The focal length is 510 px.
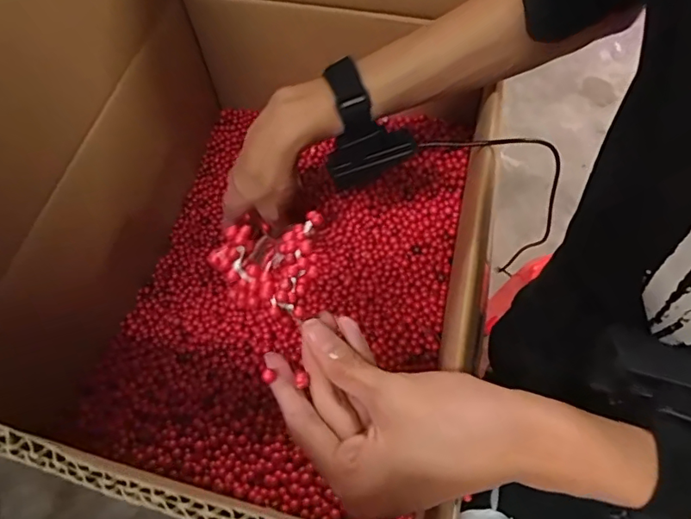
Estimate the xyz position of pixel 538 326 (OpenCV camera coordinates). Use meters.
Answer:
(0.154, 0.053, 0.403)

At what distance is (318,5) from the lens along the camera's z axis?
465 mm

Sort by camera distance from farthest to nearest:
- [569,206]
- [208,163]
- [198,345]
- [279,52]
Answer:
1. [569,206]
2. [208,163]
3. [279,52]
4. [198,345]

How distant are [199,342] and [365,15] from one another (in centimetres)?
33.7

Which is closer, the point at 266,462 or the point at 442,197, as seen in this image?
the point at 266,462

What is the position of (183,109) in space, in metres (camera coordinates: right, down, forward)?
(-0.181, -0.167, 0.564)

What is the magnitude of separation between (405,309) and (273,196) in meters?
0.152

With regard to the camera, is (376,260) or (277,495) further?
(376,260)

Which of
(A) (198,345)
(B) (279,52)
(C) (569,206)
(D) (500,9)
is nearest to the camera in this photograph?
(D) (500,9)

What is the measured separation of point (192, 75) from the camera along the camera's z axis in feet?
1.838

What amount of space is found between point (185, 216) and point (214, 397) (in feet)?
0.755

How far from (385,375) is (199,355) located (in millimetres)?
261

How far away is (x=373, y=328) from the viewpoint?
0.448m

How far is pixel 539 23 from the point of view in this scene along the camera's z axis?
0.316m

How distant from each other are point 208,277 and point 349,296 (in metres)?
0.161

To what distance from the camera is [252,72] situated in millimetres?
556

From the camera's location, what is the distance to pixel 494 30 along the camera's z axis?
358mm

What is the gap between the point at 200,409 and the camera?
0.416 metres

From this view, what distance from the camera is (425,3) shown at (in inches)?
17.42

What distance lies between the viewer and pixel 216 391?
0.427 m

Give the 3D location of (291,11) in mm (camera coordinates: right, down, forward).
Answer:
(-51, -233, 477)

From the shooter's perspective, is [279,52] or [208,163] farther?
[208,163]

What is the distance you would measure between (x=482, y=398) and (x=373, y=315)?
23.1cm
